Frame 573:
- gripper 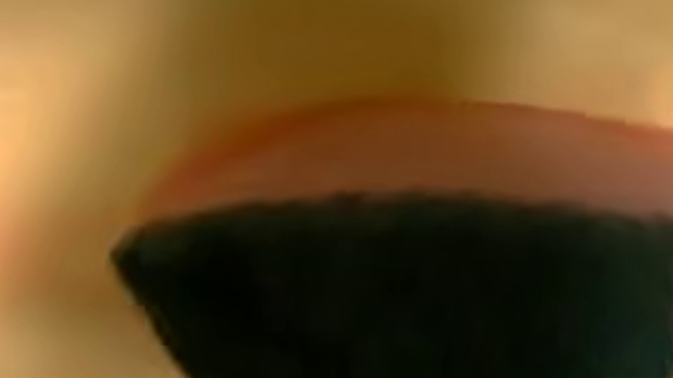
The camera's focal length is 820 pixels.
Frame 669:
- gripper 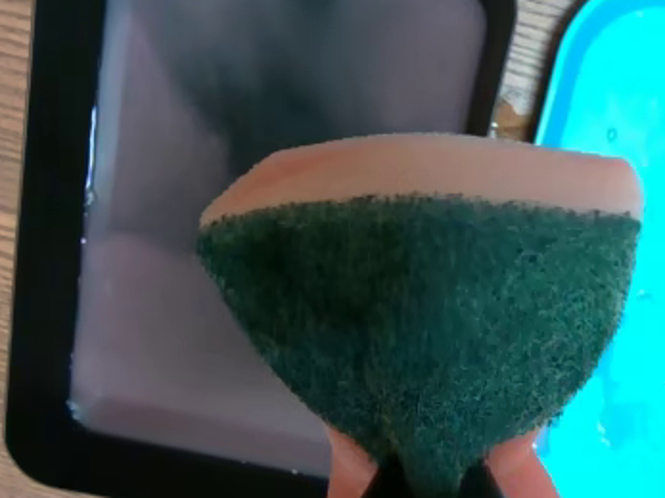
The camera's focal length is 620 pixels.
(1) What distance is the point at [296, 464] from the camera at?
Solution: 0.334m
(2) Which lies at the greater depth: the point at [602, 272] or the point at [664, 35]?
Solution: the point at [664, 35]
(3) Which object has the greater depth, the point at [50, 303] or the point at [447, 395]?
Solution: the point at [50, 303]
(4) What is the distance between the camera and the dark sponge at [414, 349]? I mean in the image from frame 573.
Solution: 0.079m
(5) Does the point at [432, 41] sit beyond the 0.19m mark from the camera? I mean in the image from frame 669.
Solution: yep
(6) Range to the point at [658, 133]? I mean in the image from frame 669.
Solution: 0.272m
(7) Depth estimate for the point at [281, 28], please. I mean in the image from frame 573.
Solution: 0.100m
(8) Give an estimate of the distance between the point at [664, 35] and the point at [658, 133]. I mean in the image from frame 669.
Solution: 0.043m
